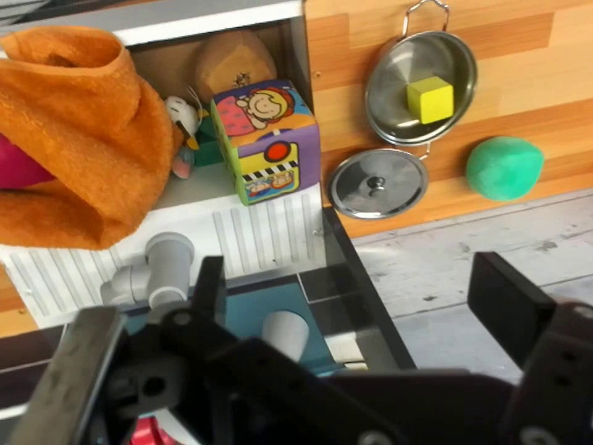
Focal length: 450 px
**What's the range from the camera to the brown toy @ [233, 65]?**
42 cm.

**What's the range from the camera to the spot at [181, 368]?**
11 cm.

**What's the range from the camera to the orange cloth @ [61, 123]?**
37 cm.

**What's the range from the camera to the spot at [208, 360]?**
10 cm.

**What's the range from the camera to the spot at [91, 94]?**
37 cm.

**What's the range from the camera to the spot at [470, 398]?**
9 cm.

